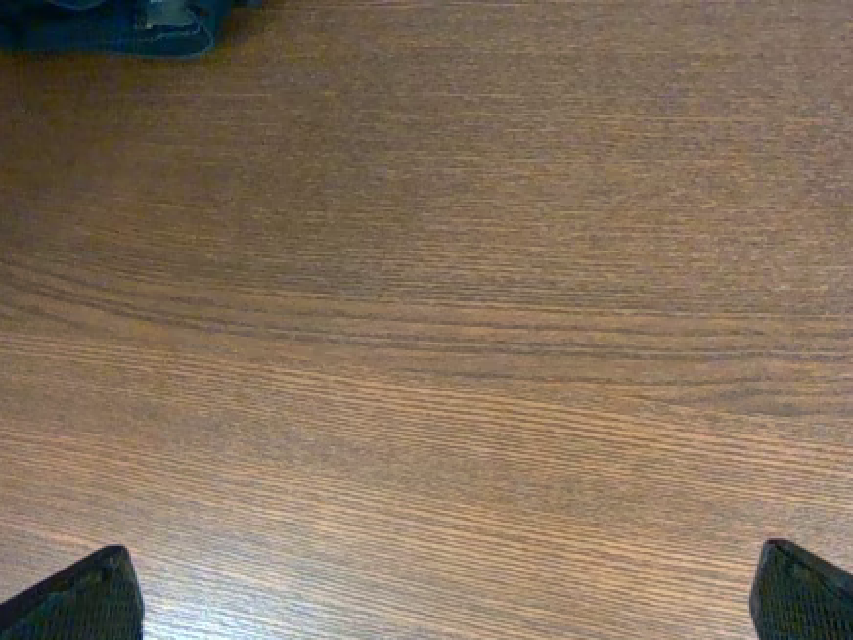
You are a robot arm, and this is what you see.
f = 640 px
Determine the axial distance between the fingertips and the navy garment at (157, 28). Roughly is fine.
About 11 inches.
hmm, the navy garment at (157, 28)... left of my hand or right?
Left.
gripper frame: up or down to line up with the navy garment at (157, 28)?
Up.
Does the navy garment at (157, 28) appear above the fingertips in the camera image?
Yes.
